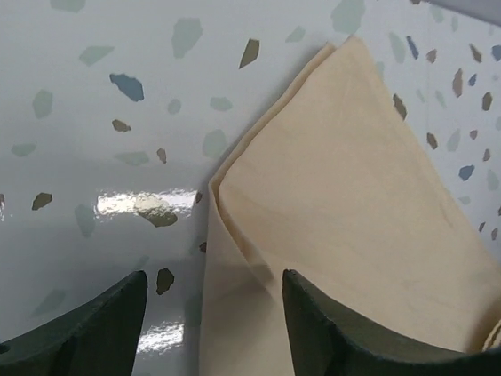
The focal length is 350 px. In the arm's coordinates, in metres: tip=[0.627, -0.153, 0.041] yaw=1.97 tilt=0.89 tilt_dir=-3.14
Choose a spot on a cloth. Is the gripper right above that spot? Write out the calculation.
Cloth: pixel (330, 193)
Going straight down, the gripper lands at: (195, 264)
Offset right in the image ≈ 0.083 m
Offset up in the image ≈ 0.035 m
Image right, in the arm's axes = (cos(yaw), sin(yaw)) = (cos(1.97), sin(1.97)) = (-0.389, 0.921)
Image up, in the arm's axes = (-sin(yaw), cos(yaw)) = (-0.921, -0.389)
Move = offset right · image right + offset up · image up = 0.083 · (-0.389, 0.921) + 0.035 · (-0.921, -0.389) = (-0.065, 0.063) m
New position = tip + move = (0.627, -0.153) + (-0.065, 0.063) = (0.562, -0.090) m
Length of the move = √((-0.065)² + 0.063²) = 0.091 m
Lined up (within 0.02 m)? 0.091 ≥ 0.02, so no
